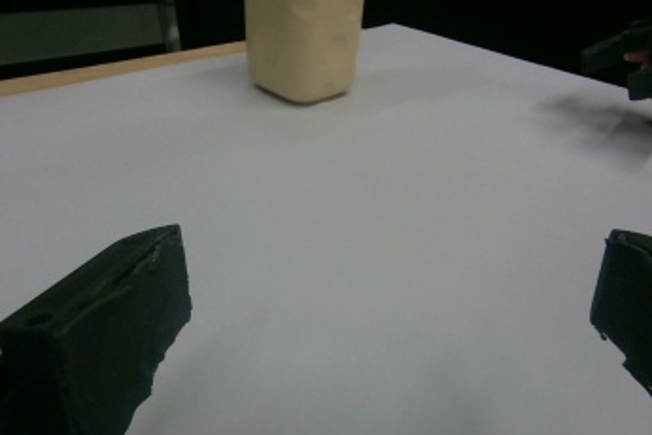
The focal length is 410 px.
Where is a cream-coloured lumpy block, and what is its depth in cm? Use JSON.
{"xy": [303, 33], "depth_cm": 33.0}
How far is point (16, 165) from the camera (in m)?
0.26
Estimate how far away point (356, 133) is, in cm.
34.3
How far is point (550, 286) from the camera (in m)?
0.22
